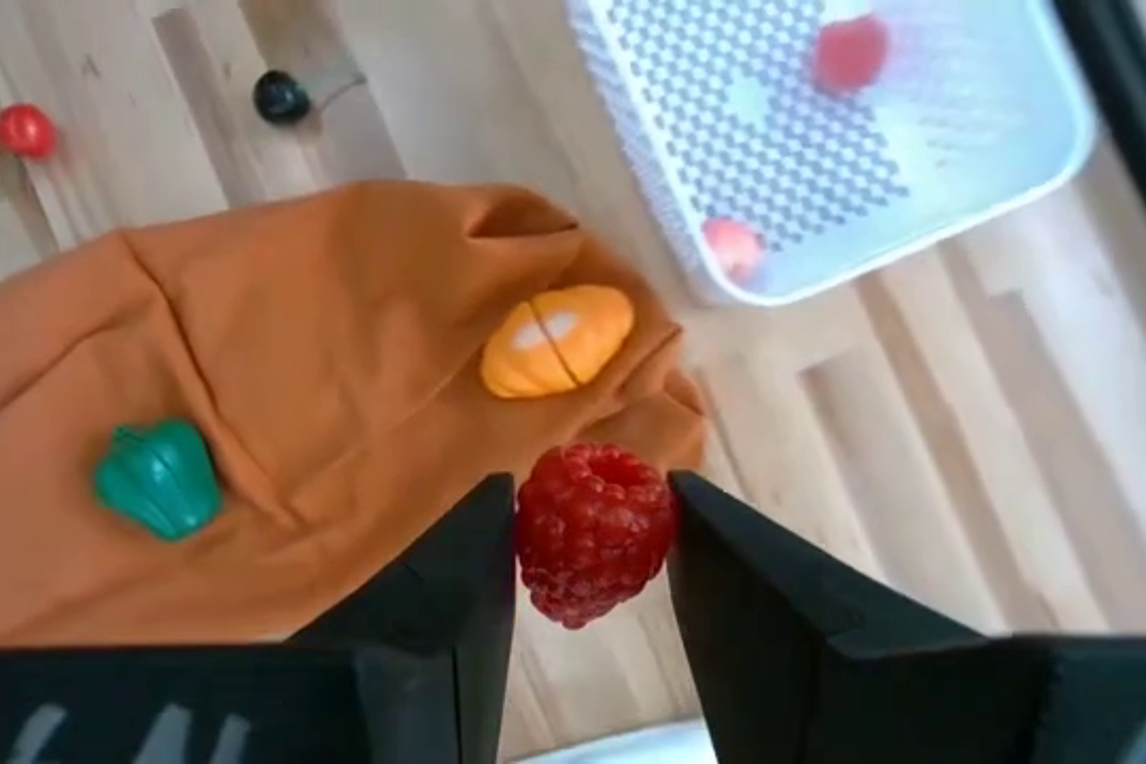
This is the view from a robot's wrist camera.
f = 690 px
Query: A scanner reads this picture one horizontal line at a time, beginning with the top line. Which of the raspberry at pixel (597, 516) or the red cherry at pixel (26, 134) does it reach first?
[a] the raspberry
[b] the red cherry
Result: b
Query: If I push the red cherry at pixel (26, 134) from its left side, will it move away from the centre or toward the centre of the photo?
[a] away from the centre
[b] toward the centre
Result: b
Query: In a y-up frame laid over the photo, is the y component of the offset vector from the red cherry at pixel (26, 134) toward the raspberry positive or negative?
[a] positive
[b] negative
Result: b
